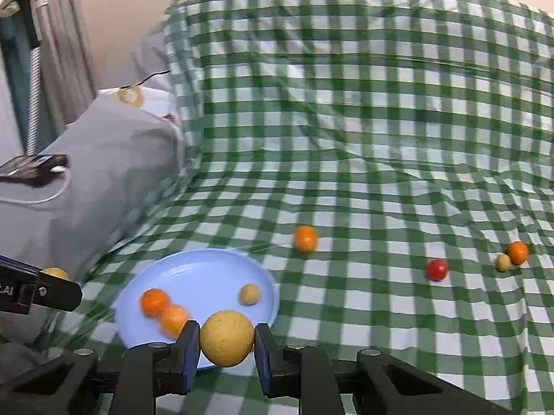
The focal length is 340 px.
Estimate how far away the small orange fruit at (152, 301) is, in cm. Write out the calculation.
Actual span ≈ 3.7 cm
Opposite edges: (142, 312), (164, 291)
Span in pixels = √((164 − 142)² + (312 − 291)²) = 30 px
Distance from the camera = focal length × actual span ÷ span in pixels = 340 × 3.7 ÷ 30 = 41.9 cm
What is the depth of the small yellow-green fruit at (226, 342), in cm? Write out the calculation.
Actual span ≈ 2.3 cm
Opposite edges: (226, 310), (226, 366)
Span in pixels = 366 − 310 = 56 px
Distance from the camera = focal length × actual span ÷ span in pixels = 340 × 2.3 ÷ 56 = 14.0 cm
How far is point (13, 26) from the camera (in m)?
0.70
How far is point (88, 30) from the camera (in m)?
0.94
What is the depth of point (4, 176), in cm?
45.3
